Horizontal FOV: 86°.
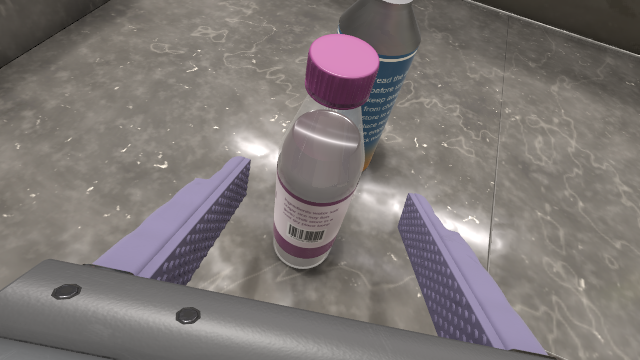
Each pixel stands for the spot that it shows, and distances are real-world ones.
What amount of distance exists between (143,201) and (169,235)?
25.3cm

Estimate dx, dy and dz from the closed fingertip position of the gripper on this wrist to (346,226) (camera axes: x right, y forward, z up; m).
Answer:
(0.023, 0.140, -0.039)

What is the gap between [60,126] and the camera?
0.37 metres

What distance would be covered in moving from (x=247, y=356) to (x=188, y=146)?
0.35m

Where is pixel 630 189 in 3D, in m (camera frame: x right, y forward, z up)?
(0.393, 0.435, -0.012)

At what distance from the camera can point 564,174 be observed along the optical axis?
43.3 centimetres

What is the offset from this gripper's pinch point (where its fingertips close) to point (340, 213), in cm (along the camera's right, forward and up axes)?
(1.1, 3.3, -1.5)

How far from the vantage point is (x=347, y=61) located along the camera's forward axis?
0.16 metres

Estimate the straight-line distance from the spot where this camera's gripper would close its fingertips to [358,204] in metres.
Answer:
0.16

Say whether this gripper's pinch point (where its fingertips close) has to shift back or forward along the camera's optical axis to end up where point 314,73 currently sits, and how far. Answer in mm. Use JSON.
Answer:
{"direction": "back", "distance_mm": 50}

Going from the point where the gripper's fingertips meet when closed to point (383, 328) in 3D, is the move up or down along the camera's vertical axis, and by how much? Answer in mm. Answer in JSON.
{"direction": "down", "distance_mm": 25}

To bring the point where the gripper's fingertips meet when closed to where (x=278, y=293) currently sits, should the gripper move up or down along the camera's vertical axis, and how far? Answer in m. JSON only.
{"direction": "down", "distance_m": 0.091}

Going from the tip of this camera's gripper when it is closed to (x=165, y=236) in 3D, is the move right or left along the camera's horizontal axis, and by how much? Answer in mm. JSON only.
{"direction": "left", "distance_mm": 53}

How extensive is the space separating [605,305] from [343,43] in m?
0.37

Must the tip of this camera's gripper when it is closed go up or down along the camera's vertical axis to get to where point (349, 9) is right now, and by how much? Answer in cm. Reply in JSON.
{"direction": "up", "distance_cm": 14.0}

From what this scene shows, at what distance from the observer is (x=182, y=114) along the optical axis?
40.2 centimetres

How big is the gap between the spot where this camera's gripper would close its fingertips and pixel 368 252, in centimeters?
14.8

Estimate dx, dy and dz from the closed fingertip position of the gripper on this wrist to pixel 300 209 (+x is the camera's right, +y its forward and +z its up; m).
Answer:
(-0.017, 0.019, -0.011)

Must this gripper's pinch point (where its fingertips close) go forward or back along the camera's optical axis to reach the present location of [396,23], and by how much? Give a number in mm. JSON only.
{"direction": "forward", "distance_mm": 39}

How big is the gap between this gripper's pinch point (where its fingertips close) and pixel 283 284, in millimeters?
134
